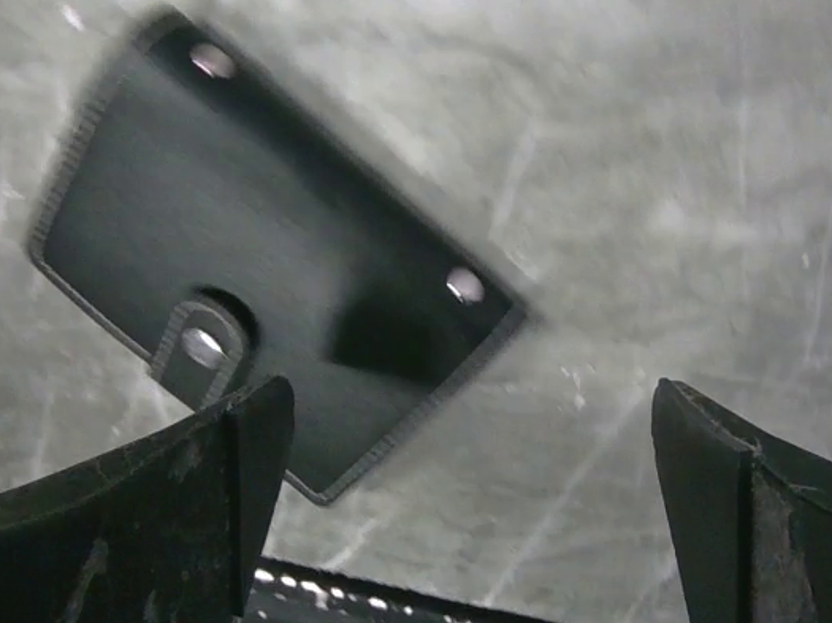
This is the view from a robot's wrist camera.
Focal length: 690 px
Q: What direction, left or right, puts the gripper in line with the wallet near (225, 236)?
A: The wallet near (225, 236) lies to the gripper's left.
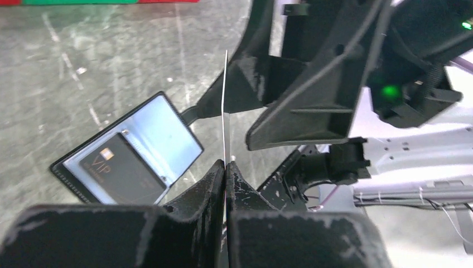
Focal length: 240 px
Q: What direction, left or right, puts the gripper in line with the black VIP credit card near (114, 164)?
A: The black VIP credit card near (114, 164) lies to the gripper's left.
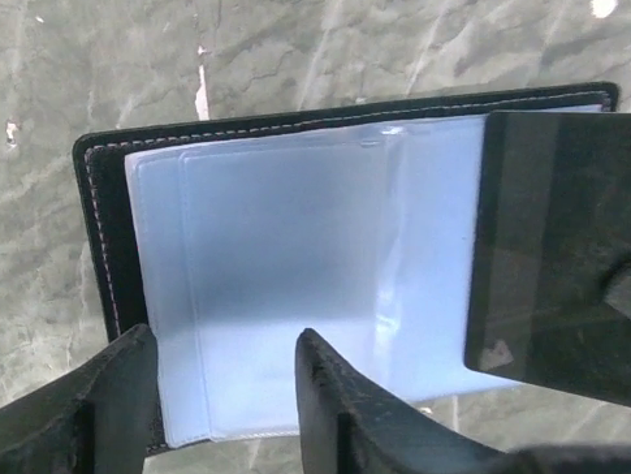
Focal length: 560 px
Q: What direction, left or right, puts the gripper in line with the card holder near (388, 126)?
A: The card holder near (388, 126) lies to the gripper's right.
